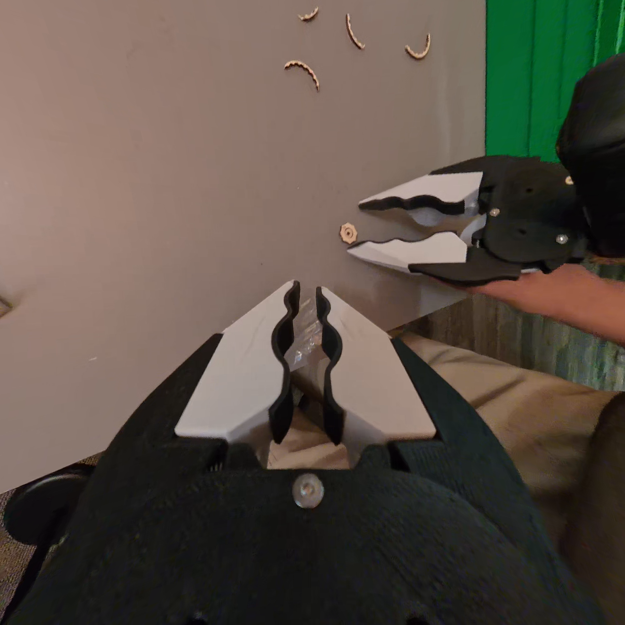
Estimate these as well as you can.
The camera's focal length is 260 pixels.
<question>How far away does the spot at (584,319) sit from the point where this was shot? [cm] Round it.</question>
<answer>Maybe 21 centimetres.</answer>
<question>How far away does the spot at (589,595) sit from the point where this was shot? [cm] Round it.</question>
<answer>Maybe 15 centimetres.</answer>
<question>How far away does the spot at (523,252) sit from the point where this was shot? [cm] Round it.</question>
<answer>Maybe 17 centimetres.</answer>
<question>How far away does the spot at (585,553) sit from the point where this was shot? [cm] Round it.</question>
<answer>Maybe 16 centimetres.</answer>
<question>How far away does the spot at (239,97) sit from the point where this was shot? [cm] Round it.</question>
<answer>Maybe 20 centimetres.</answer>
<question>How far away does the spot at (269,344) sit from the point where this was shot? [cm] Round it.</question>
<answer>Maybe 9 centimetres.</answer>
